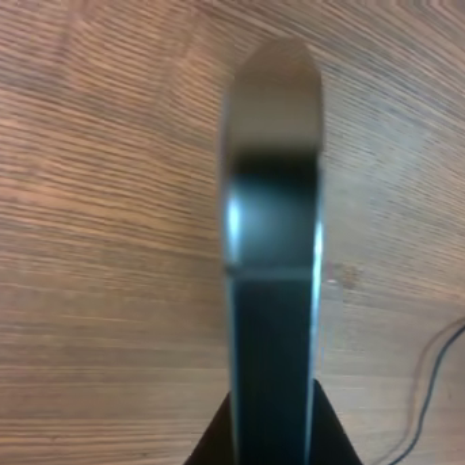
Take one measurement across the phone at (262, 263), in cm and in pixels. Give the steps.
Actual span ≈ 1.1 cm
Edge pixels: (225, 263), (320, 263)
Span in the image = 320 − 225 = 95 px
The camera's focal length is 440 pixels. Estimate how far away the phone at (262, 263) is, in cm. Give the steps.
Depth = focal length × actual span ÷ span in the image = 440 × 1.1 ÷ 95 = 5.1 cm
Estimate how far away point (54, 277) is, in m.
0.197
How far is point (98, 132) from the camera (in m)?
0.171
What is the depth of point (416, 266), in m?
0.296
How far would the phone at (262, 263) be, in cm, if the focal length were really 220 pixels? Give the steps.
Depth = focal length × actual span ÷ span in the image = 220 × 1.1 ÷ 95 = 2.5 cm
